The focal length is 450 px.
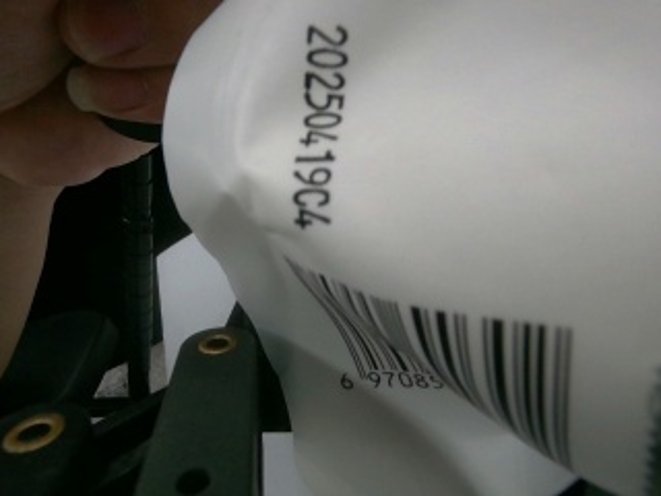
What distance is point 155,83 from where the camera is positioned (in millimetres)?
91

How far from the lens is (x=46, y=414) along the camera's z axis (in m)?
0.069

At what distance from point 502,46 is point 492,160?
0.042ft

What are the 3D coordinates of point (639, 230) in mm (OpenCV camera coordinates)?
(30, -2, 43)

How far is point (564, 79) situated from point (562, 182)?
11mm

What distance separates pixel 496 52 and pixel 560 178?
1.6 cm

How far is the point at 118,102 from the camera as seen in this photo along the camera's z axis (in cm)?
9.1

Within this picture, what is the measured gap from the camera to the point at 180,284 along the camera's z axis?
0.341 metres

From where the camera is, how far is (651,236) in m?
0.042

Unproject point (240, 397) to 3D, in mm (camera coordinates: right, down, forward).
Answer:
(-14, 24, 73)

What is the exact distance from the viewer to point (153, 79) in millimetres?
90

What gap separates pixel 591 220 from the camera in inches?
1.74

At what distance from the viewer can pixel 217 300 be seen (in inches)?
12.02

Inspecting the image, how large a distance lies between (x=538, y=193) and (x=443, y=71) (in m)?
0.018

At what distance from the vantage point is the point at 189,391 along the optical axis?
7.3cm

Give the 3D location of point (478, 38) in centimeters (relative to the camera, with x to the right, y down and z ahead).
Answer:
(1.7, -2.4, 5.0)
